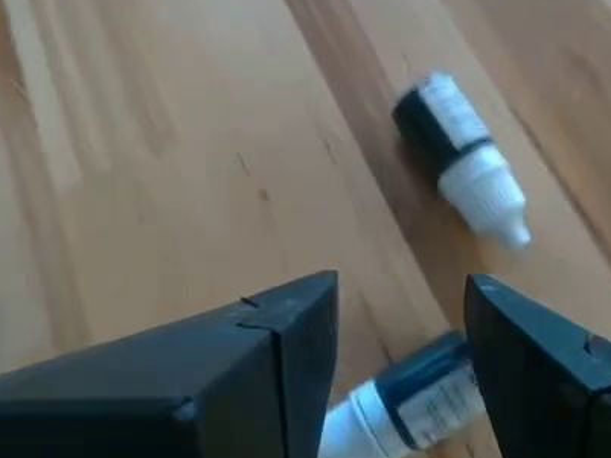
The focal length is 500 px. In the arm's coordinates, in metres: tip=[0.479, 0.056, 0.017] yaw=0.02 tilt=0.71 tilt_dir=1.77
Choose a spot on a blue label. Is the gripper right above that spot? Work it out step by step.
Blue label: at (416, 393)
Where the gripper would land: (413, 307)
Offset right in the picture: about 0.001 m
Offset up in the picture: about -0.021 m
Picture right, in the arm's axes = (cos(yaw), sin(yaw)) = (cos(0.02), sin(0.02)) = (1.000, 0.020)
Picture up, in the arm's axes = (-sin(yaw), cos(yaw)) = (-0.020, 1.000)
Move = offset right * picture right + offset up * picture up = 0.001 * (1.000, 0.020) + (-0.021) * (-0.020, 1.000) = (0.001, -0.021) m
Target = tip + move = (0.479, 0.056) + (0.001, -0.021) = (0.480, 0.035) m
Length of the move = sqrt(0.001^2 + (-0.021)^2) = 0.021 m
Lined up (within 0.02 m)? 0.021 >= 0.02, so no
